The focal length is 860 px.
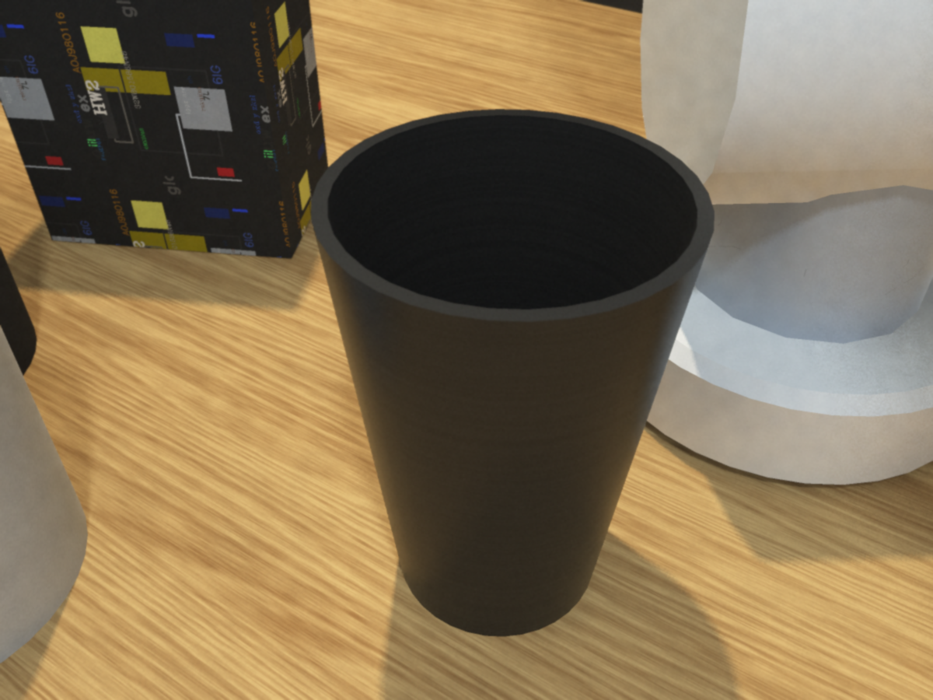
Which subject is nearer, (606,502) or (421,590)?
(606,502)

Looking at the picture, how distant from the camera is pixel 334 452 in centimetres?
25.6

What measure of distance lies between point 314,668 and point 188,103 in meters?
0.192

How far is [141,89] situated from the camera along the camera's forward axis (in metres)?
0.293

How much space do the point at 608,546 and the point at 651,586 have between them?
0.016m

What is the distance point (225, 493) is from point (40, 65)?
0.163 meters

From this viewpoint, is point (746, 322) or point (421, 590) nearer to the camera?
point (421, 590)

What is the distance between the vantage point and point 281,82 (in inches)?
11.89

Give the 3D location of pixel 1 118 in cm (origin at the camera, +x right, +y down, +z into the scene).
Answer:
(-22.8, -11.3, 42.3)

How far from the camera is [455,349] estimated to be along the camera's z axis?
0.139 metres

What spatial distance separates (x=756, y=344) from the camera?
24.0cm

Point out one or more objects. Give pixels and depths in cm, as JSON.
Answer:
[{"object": "cup", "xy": [507, 390], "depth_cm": 14.4}]

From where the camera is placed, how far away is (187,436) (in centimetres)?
26.1

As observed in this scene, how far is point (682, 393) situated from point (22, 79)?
0.798 ft

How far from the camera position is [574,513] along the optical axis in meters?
0.177

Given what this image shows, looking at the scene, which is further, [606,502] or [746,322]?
[746,322]

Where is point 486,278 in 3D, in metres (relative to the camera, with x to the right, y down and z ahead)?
(0.005, -0.017, 0.208)

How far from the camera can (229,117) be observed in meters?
0.295
